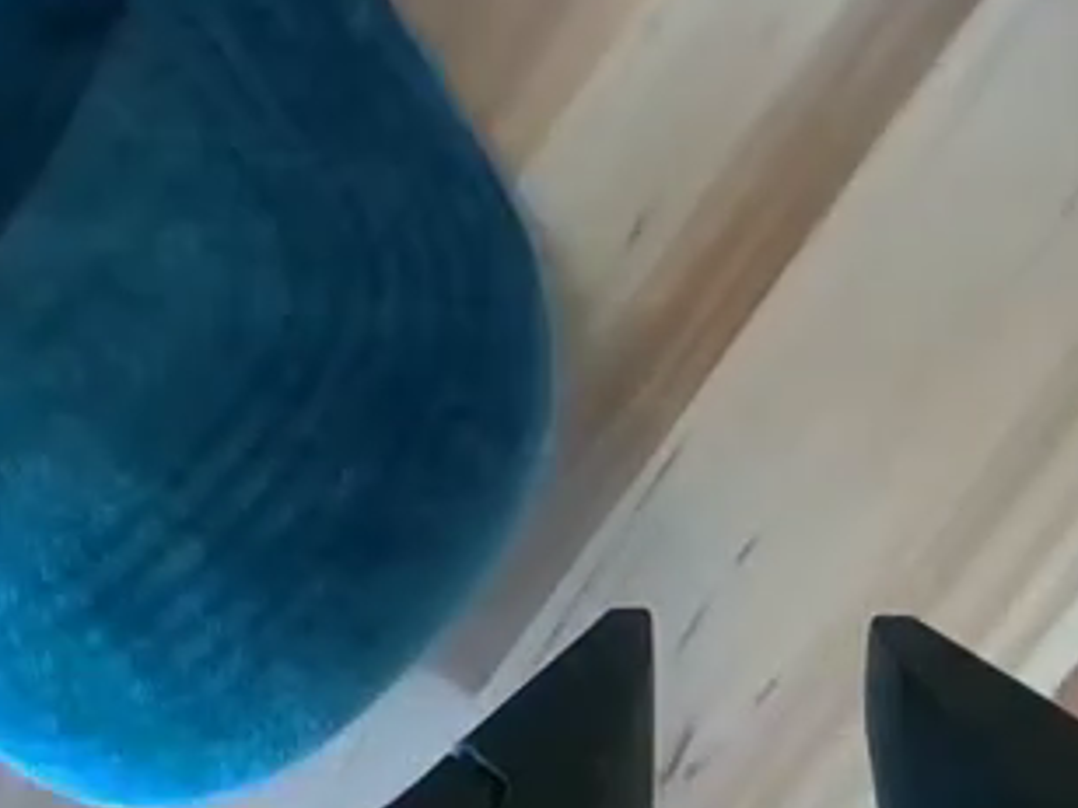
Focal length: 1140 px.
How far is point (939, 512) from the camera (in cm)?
20.0
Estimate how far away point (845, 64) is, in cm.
17.8
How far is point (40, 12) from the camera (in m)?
0.129
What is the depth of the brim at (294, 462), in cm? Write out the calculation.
Real size ~ 7.3 cm
Opposite edges: (8, 224), (460, 600)
Size in pixels = sqrt((460 - 8)**2 + (600 - 224)**2) = 588 px
Depth = focal length * real size / size in pixels = 1140 * 7.3 / 588 = 14.2 cm
